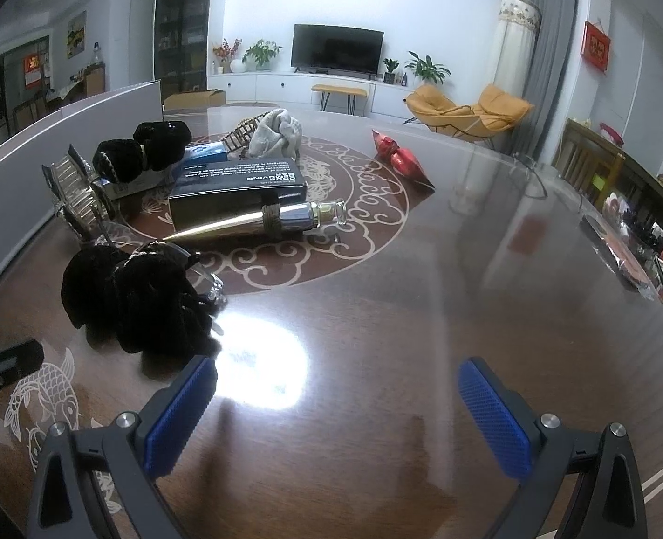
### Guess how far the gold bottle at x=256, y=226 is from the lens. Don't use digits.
Nineteen centimetres

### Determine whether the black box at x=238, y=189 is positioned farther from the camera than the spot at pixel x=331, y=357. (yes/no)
Yes

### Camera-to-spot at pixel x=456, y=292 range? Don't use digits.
Nineteen centimetres

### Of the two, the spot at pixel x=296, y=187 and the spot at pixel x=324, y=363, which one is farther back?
The spot at pixel x=296, y=187

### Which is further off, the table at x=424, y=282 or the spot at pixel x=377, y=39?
The spot at pixel x=377, y=39

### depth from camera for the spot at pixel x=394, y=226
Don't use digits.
Twenty-four centimetres

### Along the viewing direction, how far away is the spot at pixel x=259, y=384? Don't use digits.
Thirteen centimetres

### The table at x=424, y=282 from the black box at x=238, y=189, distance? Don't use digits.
Fifteen centimetres

